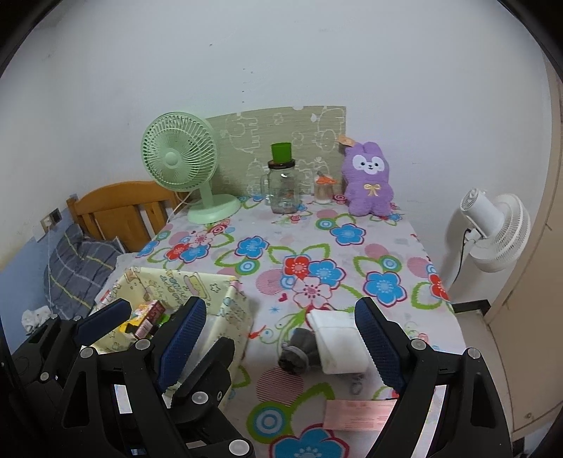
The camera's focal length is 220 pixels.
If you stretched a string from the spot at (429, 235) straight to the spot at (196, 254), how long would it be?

80.6cm

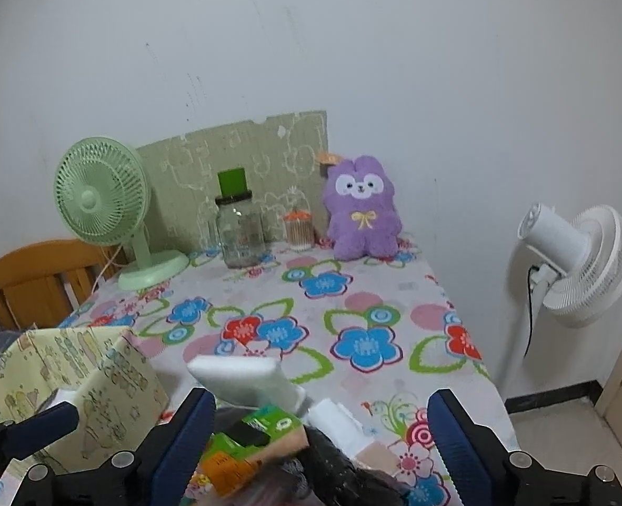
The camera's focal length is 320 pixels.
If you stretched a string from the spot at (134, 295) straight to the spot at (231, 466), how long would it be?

52.0cm

